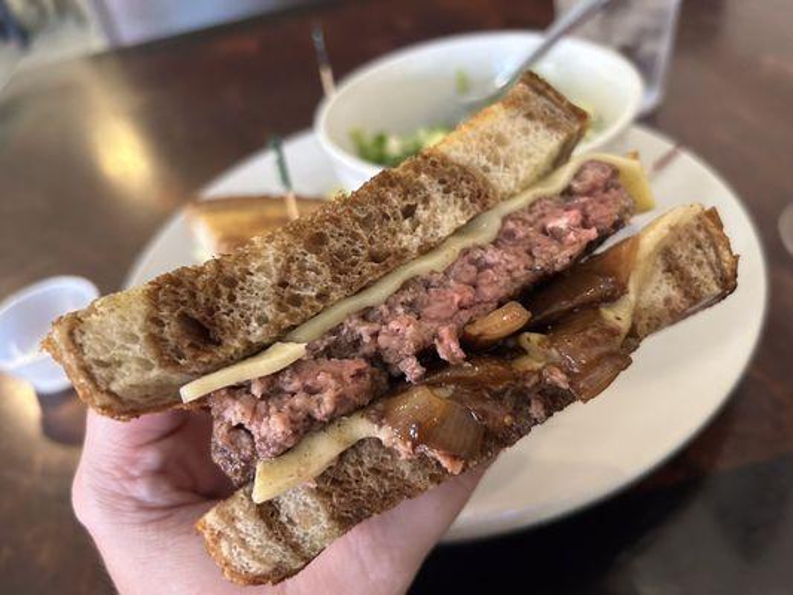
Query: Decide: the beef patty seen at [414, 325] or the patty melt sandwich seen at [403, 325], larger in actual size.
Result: The patty melt sandwich is the larger one.
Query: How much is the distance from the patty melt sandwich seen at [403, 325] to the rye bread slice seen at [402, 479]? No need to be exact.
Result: Around 0.03 metres.
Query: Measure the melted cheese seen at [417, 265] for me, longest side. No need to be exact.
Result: I'd say 0.11 metres.
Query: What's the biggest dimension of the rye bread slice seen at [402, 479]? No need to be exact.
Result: Roughly 0.13 metres.
